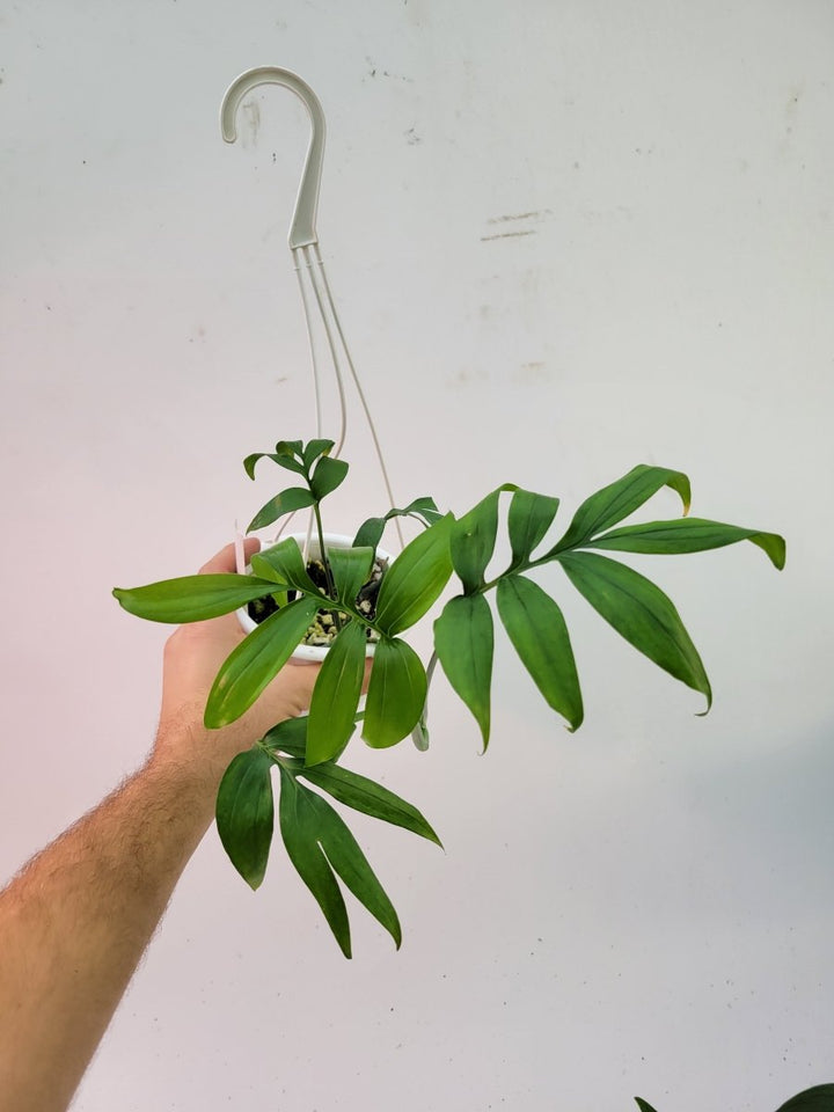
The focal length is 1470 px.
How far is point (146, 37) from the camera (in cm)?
142.9
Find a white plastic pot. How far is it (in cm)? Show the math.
Pixel: (311, 555)
Opposite edges: (290, 659), (331, 533)
Size in the image = sqrt((331 - 290)**2 + (659 - 533)**2) = 133 px
True size ~ 9.6 cm
Distance = focal length * true size / size in the image = 1470 * 9.6 / 133 = 106.1 cm
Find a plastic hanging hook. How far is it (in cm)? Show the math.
Pixel: (313, 152)
Opposite edges: (257, 68), (317, 240)
Size in the image = sqrt((317 - 257)**2 + (240 - 68)**2) = 182 px
True size ~ 11.3 cm
Distance = focal length * true size / size in the image = 1470 * 11.3 / 182 = 91.3 cm
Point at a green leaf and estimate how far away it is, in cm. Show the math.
Pixel: (688, 539)
Opposite edges: (591, 541), (783, 541)
Size in the image = 783 - 591 = 192 px
True size ~ 10.6 cm
Distance = focal length * true size / size in the image = 1470 * 10.6 / 192 = 81.2 cm
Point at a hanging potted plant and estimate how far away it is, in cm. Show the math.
Pixel: (399, 601)
Opposite edges: (308, 87), (343, 949)
Size in the image = sqrt((343 - 308)**2 + (949 - 87)**2) = 863 px
True size ~ 49.2 cm
Distance = focal length * true size / size in the image = 1470 * 49.2 / 863 = 83.8 cm
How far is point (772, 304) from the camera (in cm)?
137.7
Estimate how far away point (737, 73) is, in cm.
142.1
